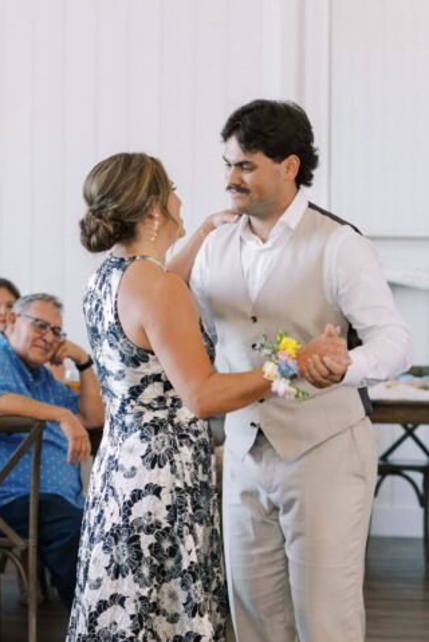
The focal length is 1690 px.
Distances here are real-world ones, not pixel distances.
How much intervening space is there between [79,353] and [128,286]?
8.72 feet

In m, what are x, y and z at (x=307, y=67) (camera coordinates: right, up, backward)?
(0.46, 1.25, -8.38)

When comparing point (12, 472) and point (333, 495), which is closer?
point (333, 495)

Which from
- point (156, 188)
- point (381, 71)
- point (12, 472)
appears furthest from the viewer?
point (381, 71)

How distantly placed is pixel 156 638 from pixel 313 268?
2.86 ft

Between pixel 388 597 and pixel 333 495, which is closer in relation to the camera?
pixel 333 495

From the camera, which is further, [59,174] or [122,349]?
[59,174]

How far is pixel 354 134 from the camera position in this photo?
27.4ft

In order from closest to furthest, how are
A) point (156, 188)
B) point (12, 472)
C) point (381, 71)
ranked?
point (156, 188) < point (12, 472) < point (381, 71)

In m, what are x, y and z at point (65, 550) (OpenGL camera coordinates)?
(-0.51, -0.79, -5.77)

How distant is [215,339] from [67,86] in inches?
195

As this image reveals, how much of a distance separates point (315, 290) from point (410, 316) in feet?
15.5

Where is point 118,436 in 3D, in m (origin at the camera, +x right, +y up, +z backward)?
(-0.21, -0.25, -3.68)

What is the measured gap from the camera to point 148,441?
3645mm

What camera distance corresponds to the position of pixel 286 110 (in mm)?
3718

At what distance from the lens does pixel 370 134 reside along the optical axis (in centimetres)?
836

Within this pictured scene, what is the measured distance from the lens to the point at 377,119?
836 centimetres

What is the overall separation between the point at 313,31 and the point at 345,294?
490 cm

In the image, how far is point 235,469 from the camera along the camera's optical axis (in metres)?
3.83

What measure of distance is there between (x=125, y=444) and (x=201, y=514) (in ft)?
0.74

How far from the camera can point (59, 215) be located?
8.67 metres

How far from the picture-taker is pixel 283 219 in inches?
147

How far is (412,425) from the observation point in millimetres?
7880
